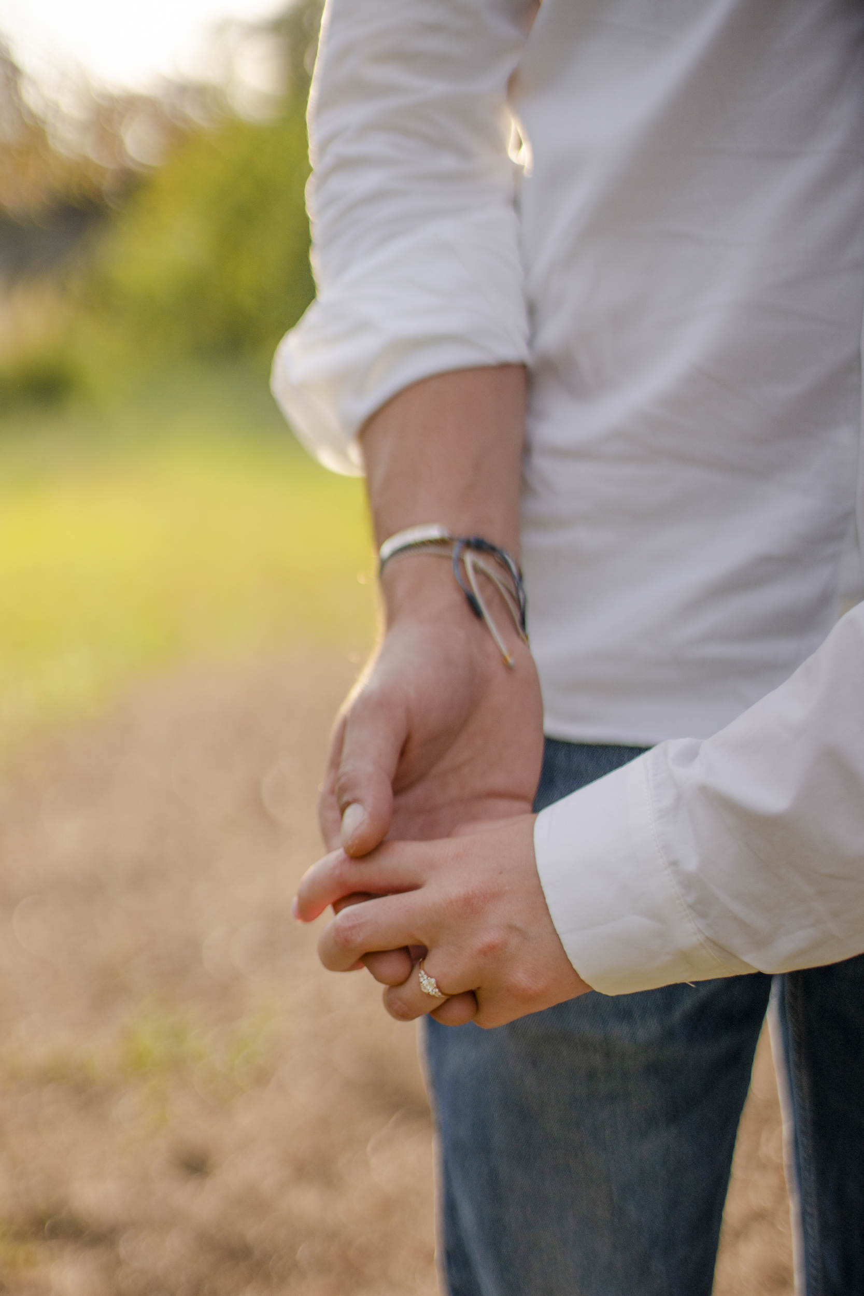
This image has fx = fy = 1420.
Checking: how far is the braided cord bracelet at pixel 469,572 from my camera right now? 69.1 centimeters
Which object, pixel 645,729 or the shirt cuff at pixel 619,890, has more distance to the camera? pixel 645,729
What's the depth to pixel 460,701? 67.7 centimeters
